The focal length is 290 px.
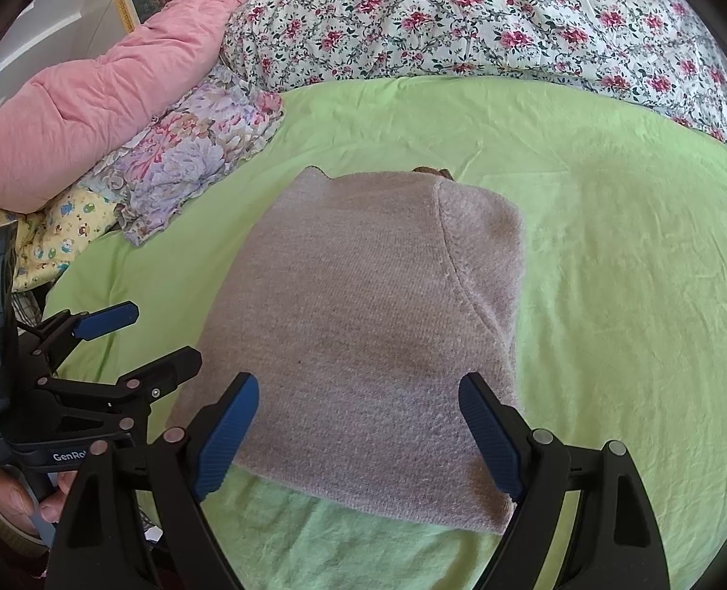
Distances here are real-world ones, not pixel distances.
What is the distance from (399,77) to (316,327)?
513 mm

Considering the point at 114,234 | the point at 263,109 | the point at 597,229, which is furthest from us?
the point at 263,109

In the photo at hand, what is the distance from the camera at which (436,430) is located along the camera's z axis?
0.416 feet

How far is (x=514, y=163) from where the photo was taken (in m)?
0.313

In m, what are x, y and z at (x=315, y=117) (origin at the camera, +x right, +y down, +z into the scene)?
(-0.092, -0.342, 0.487)

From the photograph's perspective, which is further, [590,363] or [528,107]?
[528,107]

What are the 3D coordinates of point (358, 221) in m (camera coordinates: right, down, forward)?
(-0.004, -0.055, 0.215)

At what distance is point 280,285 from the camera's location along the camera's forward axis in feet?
0.611

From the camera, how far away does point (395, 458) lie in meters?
0.124

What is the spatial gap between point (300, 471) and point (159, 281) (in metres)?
0.351

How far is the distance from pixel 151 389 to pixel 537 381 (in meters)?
0.226

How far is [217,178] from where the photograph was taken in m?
0.523

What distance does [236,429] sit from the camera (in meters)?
0.085

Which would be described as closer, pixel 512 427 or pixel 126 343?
pixel 512 427

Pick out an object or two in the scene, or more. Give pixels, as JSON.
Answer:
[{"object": "cartoon-print cloth", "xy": [60, 230]}]

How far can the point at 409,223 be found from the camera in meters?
0.203

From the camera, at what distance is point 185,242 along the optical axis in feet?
1.268

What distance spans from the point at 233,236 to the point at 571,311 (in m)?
0.383
